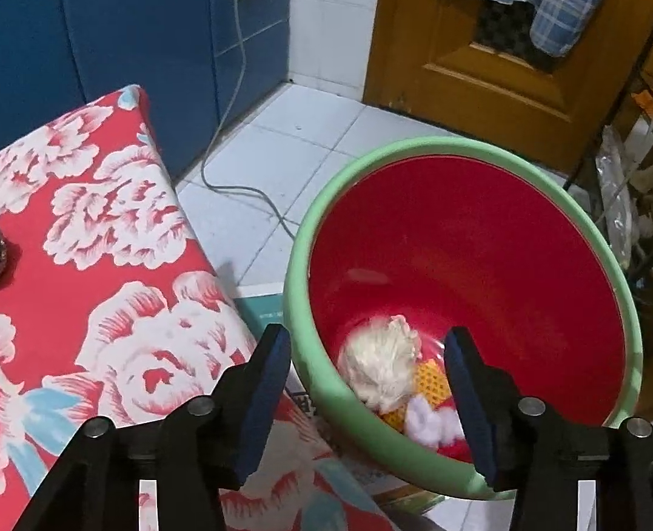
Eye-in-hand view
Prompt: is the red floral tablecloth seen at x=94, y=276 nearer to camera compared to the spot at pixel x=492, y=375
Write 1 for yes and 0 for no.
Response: 0

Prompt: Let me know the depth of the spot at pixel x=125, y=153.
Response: About 225 millimeters.

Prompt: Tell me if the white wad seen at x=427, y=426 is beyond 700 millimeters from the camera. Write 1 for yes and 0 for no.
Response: 0

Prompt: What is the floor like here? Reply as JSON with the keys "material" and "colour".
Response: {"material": "tile", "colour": "white"}

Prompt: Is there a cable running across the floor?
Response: Yes, a grey one.

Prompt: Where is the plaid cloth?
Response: Hanging on the wooden door

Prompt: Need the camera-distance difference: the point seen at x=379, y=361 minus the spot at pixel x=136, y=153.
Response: The point seen at x=379, y=361 is 163 millimeters farther back.

